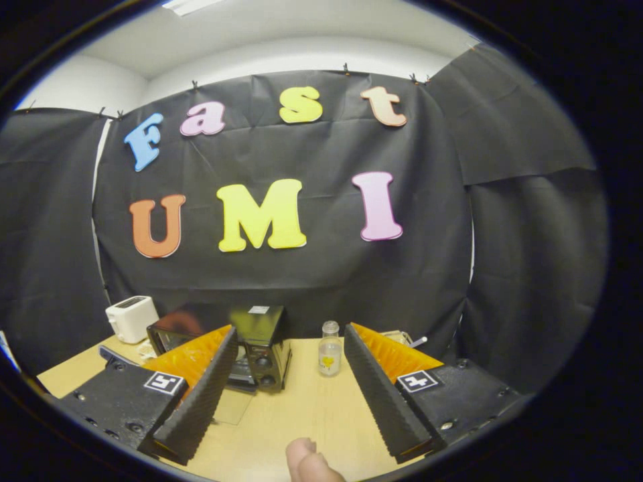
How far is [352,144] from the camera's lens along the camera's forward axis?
2.800 ft

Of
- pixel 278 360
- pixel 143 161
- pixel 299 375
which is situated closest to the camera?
pixel 278 360

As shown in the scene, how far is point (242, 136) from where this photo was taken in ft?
2.667

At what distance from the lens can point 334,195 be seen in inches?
33.52

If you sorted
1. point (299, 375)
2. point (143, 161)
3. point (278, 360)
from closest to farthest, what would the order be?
point (278, 360), point (299, 375), point (143, 161)

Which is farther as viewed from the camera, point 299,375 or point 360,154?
point 360,154

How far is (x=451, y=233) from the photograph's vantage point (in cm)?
87.2

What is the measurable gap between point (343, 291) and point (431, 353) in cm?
65.9

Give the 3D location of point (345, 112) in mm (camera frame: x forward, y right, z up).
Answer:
(855, 145, 683)

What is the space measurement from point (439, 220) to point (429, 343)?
0.667 meters

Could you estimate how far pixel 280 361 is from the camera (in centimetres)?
42.1

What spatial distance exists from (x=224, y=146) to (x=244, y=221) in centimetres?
40.4

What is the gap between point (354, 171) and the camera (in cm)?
86.1

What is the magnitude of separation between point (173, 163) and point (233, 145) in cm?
30.0

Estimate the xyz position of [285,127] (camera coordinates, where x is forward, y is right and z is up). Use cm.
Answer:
(83.9, -13.8, 57.8)

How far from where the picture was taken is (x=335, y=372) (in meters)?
0.476

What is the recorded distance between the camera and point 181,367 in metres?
0.071

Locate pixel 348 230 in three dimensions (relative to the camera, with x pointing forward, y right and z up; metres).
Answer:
(0.847, 0.107, 0.046)

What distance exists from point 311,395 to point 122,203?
3.910 ft

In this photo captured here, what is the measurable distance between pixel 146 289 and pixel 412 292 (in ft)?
3.980

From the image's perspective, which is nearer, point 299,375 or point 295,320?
point 299,375

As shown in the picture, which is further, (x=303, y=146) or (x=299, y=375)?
(x=303, y=146)

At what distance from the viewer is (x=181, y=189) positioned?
769mm
